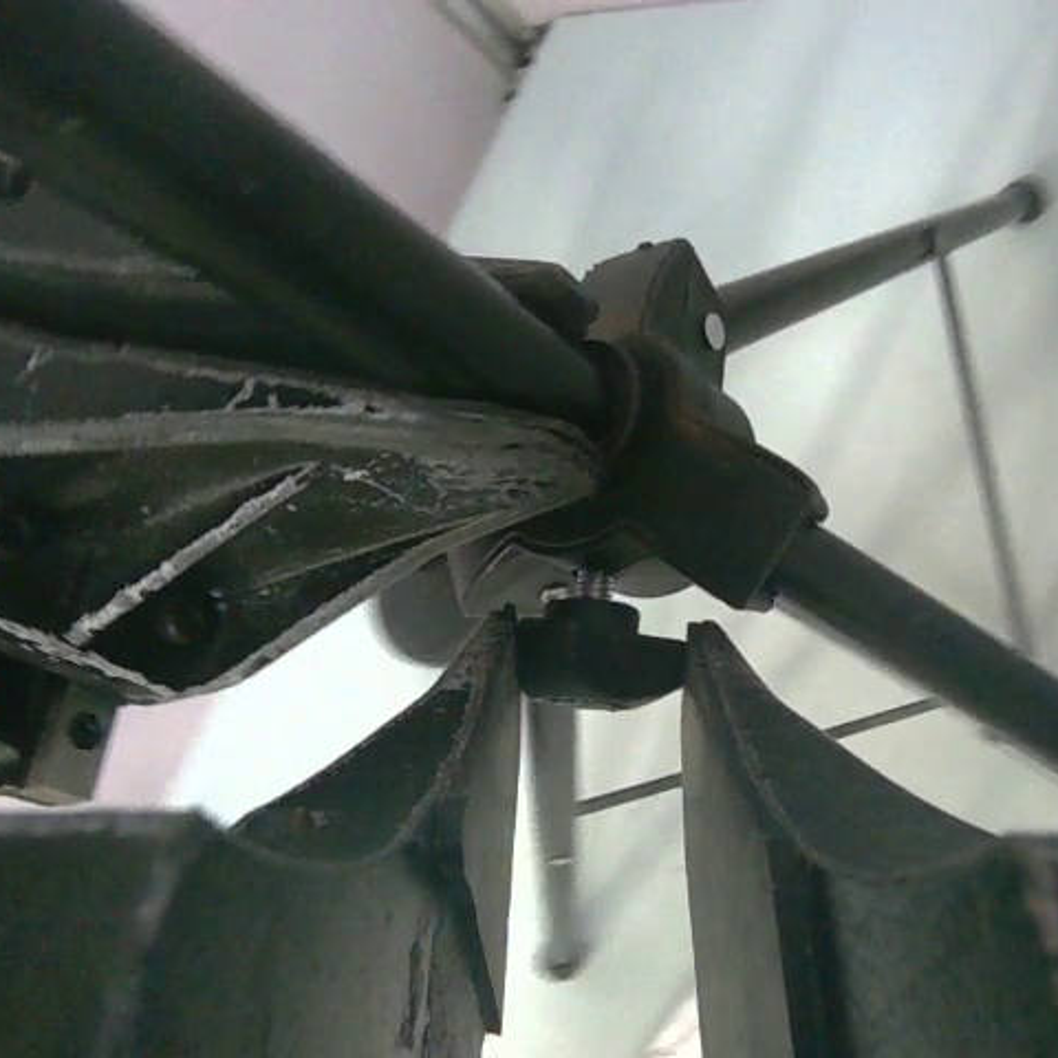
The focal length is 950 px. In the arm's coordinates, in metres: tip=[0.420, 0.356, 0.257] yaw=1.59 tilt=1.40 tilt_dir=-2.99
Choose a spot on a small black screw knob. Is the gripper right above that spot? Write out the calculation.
Small black screw knob: pixel (598, 651)
Spot straight below the gripper: (604, 636)
Offset right in the image ≈ 0.005 m
Offset up in the image ≈ -0.006 m
Image right, in the arm's axes = (cos(yaw), sin(yaw)) = (cos(1.59), sin(1.59)) = (-0.019, 1.000)
Image up, in the arm's axes = (-sin(yaw), cos(yaw)) = (-1.000, -0.019)
Move = offset right × image right + offset up × image up = 0.005 × (-0.019, 1.000) + (-0.006) × (-1.000, -0.019) = (0.006, 0.005) m
Target = tip + move = (0.420, 0.356) + (0.006, 0.005) = (0.426, 0.361) m
Distance to move = √(0.006² + 0.005²) = 0.008 m
Lined up (within 0.02 m)? 0.008 < 0.02, so yes
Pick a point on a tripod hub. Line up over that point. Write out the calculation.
Tripod hub: pixel (695, 474)
Spot straight below the gripper: (604, 636)
Offset right in the image ≈ 0.027 m
Offset up in the image ≈ 0.012 m
Image right, in the arm's axes = (cos(yaw), sin(yaw)) = (cos(1.59), sin(1.59)) = (-0.019, 1.000)
Image up, in the arm's axes = (-sin(yaw), cos(yaw)) = (-1.000, -0.019)
Move = offset right × image right + offset up × image up = 0.027 × (-0.019, 1.000) + 0.012 × (-1.000, -0.019) = (-0.013, 0.027) m
Target = tip + move = (0.420, 0.356) + (-0.013, 0.027) = (0.407, 0.383) m
Distance to move = √((-0.013)² + 0.027²) = 0.030 m
Lined up before moving (within 0.02 m)? 0.030 ≥ 0.02, so no
